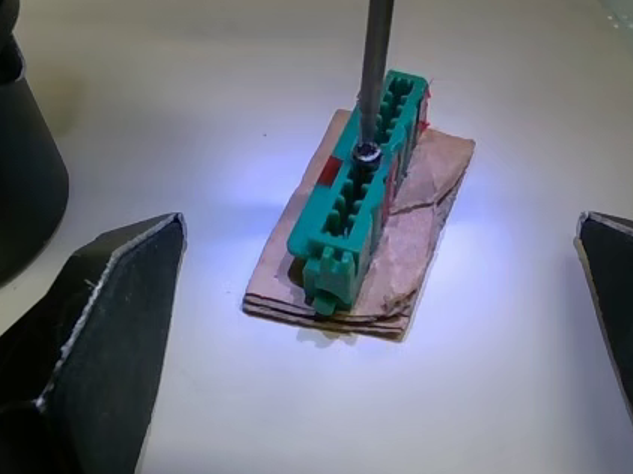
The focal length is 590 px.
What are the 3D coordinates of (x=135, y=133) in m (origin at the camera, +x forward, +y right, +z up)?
(0.122, -0.037, 0.022)

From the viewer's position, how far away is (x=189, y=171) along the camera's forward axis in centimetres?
11.6

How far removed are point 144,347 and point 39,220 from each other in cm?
3.6

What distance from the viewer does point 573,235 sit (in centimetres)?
10.4

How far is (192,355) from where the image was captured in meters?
0.09

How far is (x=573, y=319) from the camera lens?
0.09m

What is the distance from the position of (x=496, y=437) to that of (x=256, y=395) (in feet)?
0.11

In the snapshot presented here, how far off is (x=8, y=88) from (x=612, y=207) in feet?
0.34

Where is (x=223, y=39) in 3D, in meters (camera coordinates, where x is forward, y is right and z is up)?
(0.141, -0.022, 0.048)

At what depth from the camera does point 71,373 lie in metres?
0.06

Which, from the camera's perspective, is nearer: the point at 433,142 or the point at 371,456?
the point at 371,456

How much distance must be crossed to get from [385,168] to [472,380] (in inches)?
1.37

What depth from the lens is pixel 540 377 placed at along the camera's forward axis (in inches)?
3.47

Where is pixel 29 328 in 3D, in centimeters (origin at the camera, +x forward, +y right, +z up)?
(6.6, -3.1, -1.0)

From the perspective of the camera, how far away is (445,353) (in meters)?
0.09

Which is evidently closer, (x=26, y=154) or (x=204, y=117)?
(x=26, y=154)

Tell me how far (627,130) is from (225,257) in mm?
86

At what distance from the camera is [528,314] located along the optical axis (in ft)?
0.31

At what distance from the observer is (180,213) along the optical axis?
10.9 centimetres

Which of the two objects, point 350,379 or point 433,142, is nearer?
point 350,379

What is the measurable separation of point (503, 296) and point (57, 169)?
0.08m
